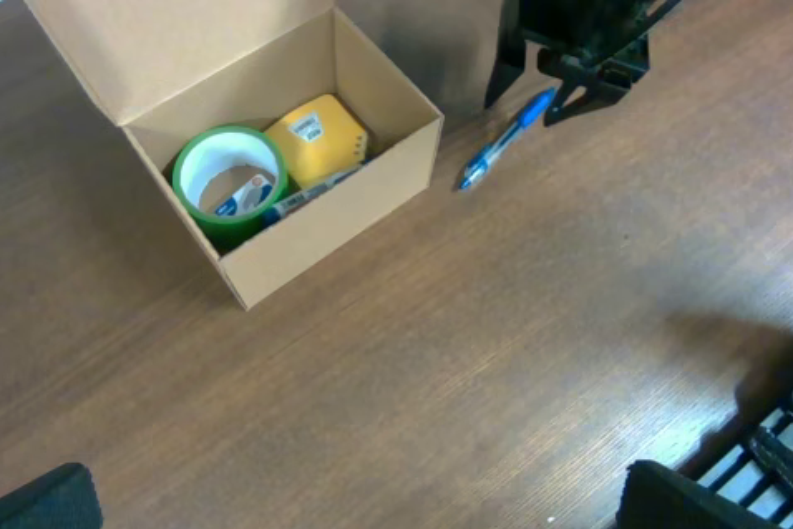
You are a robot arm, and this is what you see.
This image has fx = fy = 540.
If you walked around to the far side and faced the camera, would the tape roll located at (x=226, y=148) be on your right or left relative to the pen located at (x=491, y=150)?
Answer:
right
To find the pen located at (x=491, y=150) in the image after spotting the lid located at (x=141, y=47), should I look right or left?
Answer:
right
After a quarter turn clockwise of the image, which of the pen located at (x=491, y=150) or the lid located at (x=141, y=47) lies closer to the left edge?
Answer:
the pen
